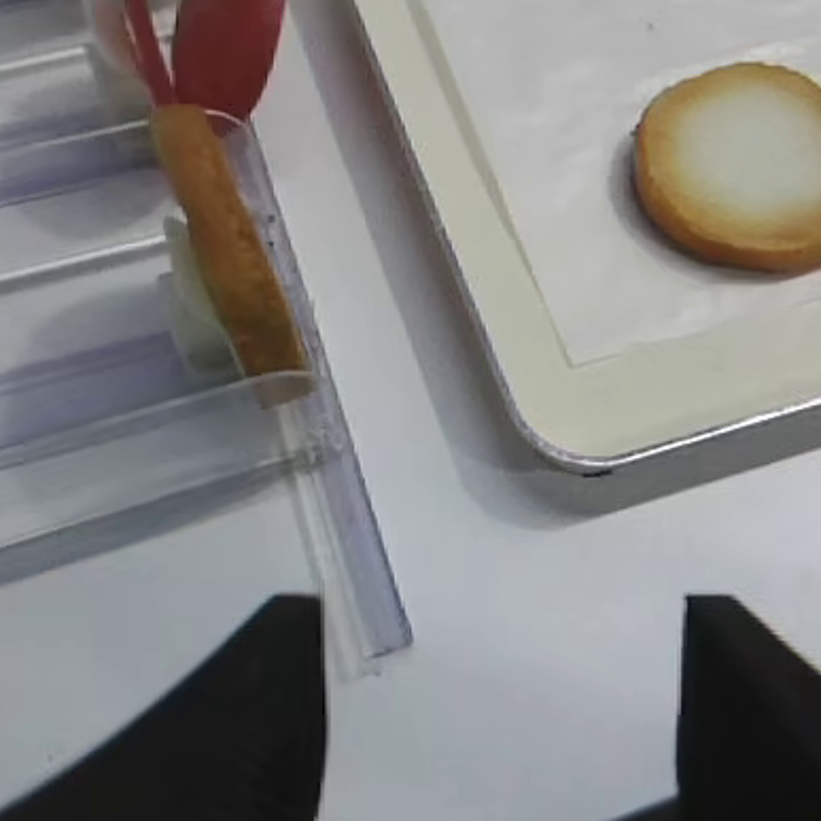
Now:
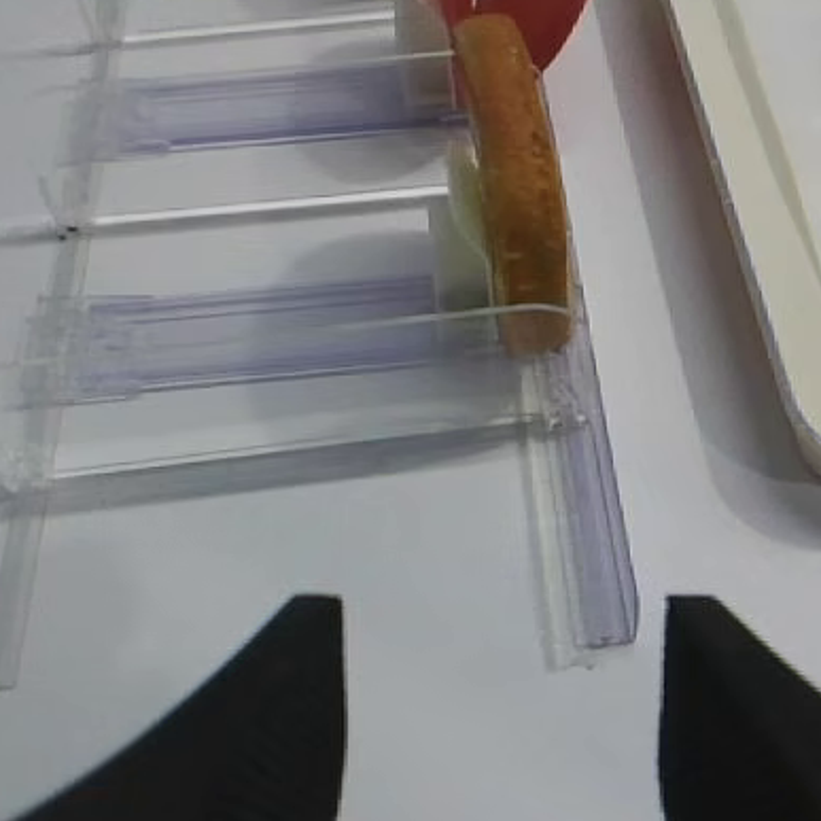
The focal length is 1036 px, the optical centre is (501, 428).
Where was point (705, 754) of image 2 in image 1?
on the gripper
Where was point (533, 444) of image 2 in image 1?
[300, 478]
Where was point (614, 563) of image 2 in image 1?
[386, 577]
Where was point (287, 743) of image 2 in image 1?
on the gripper
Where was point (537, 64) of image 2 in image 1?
[239, 116]
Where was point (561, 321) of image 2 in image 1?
[302, 380]
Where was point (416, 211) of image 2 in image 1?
[150, 262]
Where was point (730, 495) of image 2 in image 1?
[478, 495]
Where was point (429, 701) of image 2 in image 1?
hidden
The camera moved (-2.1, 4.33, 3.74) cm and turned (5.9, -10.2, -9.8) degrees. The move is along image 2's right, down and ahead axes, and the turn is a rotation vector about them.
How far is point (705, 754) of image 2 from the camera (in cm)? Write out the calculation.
Same point in image 1: it moves with the camera, so can't triangulate
Depth: about 9.9 cm
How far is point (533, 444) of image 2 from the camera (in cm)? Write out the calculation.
Same point in image 1: (300, 478)
Lens distortion: small
With the camera's turn undone = (300, 478) rotated by (-5.9, 10.2, 9.8) degrees = (471, 565)
Disparity in y = 565 - 444 = 121 px
Pixels from centre = 565 - 428 = 137 px
Depth = (focal length * move down - pixels from centre * move ahead) / disparity = (1036 * 4.33 - 137 * 3.74) / 121 = (4485.88 - 512.38) / 121 = 3973.5 / 121 = 32.8 cm
